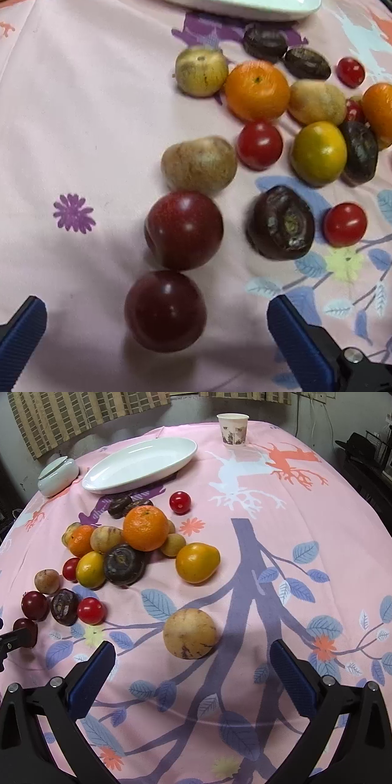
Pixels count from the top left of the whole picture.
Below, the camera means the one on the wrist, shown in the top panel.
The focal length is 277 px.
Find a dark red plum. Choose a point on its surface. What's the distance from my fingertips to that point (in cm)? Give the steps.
Where the fingertips would meet: pixel (156, 291), depth ≈ 13.1 cm
Dark red plum: pixel (165, 310), depth ≈ 11.2 cm
Forward = object depth - fingertip depth = 11.2 - 13.1 = -1.9 cm
Right of the fingertips ≈ 0.4 cm
Down from the fingertips ≈ 0.3 cm
Distance = √(forward² + right² + down²) = √((-1.9)² + 0.4² + 0.3²) = 2.0 cm
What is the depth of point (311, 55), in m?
0.186
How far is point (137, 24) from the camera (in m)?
0.207
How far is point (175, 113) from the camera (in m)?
0.182
